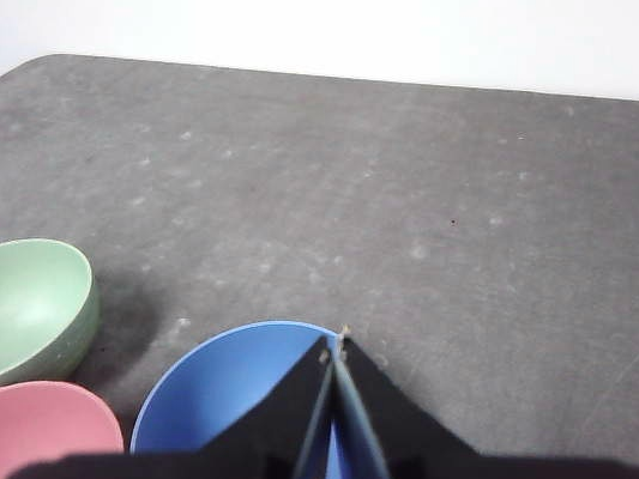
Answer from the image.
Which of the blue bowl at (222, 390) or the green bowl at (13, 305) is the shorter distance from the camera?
blue bowl
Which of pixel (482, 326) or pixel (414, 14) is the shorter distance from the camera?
pixel (482, 326)
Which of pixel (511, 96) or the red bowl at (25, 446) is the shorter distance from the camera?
red bowl at (25, 446)
